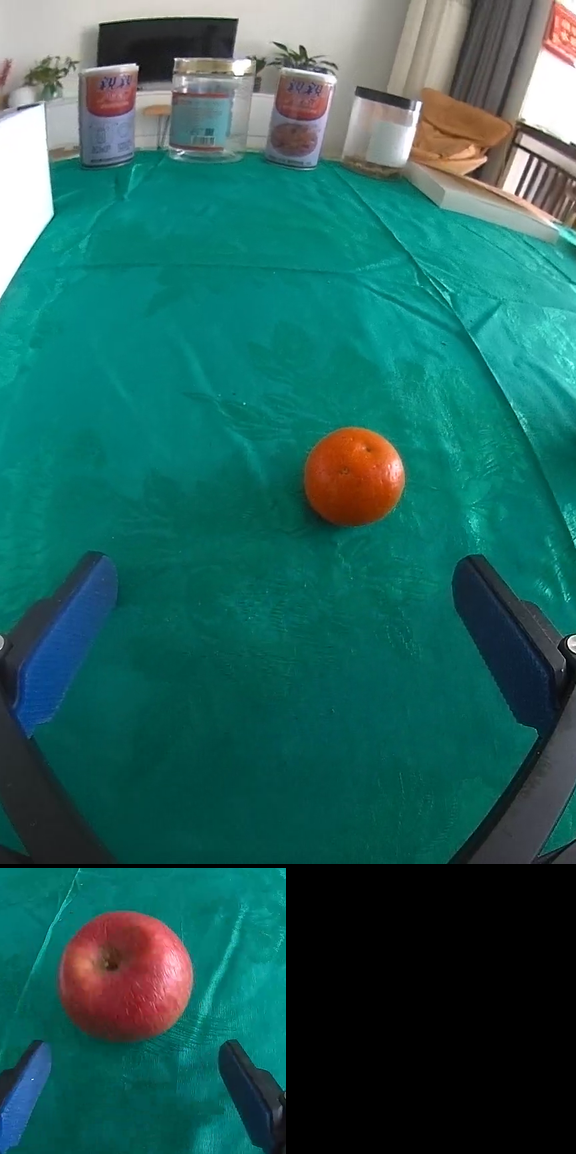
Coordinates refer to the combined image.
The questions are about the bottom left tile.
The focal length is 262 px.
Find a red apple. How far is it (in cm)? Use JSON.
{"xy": [125, 975], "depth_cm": 11.3}
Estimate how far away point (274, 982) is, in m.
0.14
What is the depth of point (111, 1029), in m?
0.11
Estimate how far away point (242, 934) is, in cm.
17.4
